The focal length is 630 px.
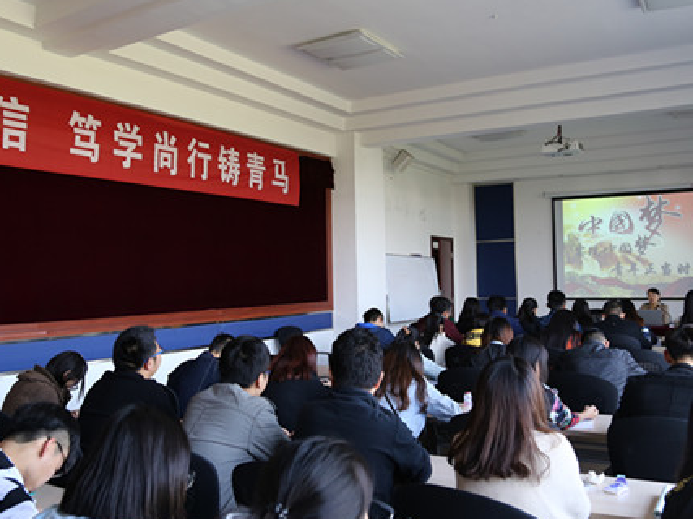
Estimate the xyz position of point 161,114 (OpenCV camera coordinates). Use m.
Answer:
(-1.59, -1.25, 5.35)

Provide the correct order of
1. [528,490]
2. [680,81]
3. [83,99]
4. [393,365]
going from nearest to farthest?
[528,490] < [393,365] < [83,99] < [680,81]

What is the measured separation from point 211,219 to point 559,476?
4.79 metres

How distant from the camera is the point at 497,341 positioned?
4275 mm

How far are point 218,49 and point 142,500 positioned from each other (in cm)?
460

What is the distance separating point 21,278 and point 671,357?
13.7 ft

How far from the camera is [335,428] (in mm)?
2094

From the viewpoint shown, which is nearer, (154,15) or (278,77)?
(154,15)

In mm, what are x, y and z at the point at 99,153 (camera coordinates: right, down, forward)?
(-1925, -829, 4861)

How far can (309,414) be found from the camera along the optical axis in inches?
86.0

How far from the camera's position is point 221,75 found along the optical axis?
551cm

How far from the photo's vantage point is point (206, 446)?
2.33 metres

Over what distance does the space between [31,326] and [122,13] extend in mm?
2297

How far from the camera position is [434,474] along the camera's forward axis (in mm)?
2402

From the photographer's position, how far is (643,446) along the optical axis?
259 centimetres

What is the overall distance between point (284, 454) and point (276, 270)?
579cm

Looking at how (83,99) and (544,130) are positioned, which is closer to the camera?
(83,99)

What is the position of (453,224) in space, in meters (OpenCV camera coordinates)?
(1.82, -0.60, 10.75)

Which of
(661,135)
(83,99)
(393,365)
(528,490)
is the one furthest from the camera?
(661,135)

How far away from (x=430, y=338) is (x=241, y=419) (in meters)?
3.32

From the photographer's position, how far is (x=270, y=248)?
6.79m

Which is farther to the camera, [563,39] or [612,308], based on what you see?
[612,308]

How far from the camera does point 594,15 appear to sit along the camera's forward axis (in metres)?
4.74
